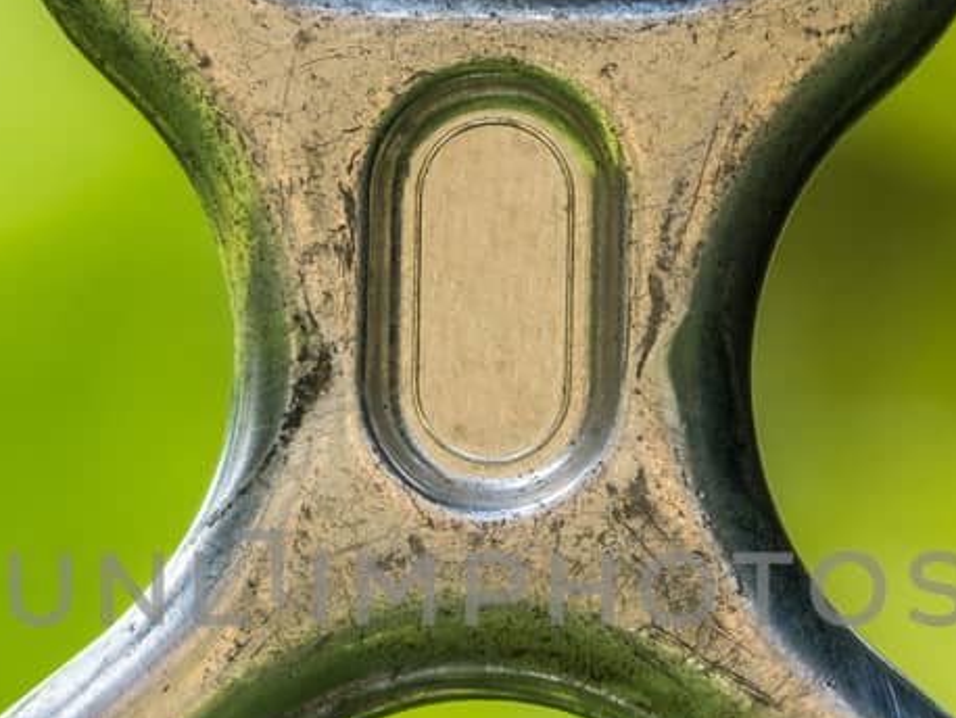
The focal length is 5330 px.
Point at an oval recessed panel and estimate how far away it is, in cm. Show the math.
Pixel: (489, 293)
Endpoints: (483, 504), (499, 86)
Apparent size = √((499 - 483)² + (504 - 86)²) = 418 px
True size ≈ 2.3 cm
Depth = focal length × true size / apparent size = 5330 × 2.3 / 418 = 29.3 cm
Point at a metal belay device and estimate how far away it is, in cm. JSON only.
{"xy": [418, 433], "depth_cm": 29.4}
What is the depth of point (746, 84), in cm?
29.2
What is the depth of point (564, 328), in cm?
29.5
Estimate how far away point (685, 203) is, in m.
0.292
